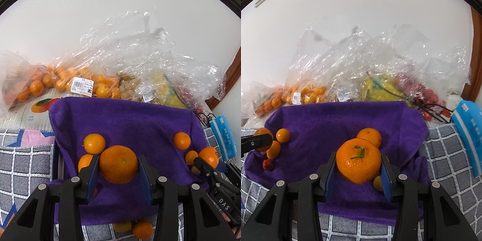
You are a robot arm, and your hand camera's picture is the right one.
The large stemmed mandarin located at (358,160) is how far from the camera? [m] 0.09 m
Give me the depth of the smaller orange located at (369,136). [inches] 7 in
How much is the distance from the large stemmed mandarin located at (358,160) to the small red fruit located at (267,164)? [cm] 20 cm
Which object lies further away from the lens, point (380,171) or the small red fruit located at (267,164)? the small red fruit located at (267,164)
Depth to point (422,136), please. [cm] 17 cm
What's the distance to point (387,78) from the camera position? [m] 0.24 m
